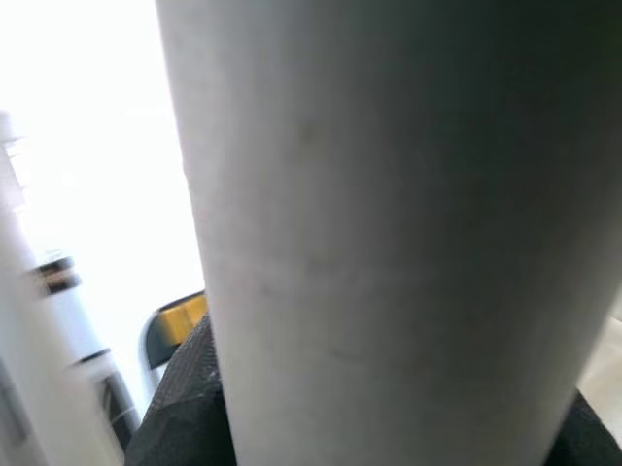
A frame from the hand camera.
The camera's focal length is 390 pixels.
1. Quick sanity check: the spot at pixel x=574, y=291 more than 1 in out from the camera? Answer yes or no.
Yes.
2. Quick sanity check: the leg @ x=389, y=223 more than 4 in out from the camera? Answer yes or no.
No.
3. Quick sanity check: the spot at pixel x=592, y=193 more than 6 in out from the camera? Answer yes or no.
No.
